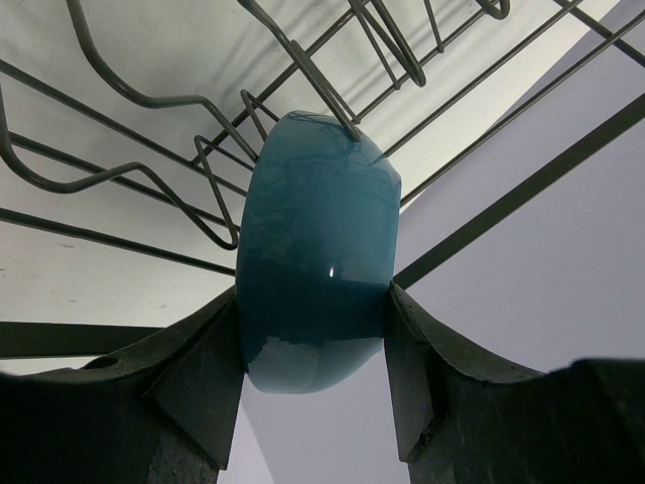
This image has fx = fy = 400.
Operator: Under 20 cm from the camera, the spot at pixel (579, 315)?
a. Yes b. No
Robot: b
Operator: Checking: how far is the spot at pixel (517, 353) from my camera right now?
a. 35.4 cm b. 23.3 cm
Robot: a
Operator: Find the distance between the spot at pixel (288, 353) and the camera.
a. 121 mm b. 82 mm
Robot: a
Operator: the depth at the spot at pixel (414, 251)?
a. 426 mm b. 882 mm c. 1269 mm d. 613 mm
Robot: a
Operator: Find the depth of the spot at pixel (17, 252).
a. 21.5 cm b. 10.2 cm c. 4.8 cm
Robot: a
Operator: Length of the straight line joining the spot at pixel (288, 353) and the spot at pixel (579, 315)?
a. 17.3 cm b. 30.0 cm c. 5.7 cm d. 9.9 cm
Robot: b
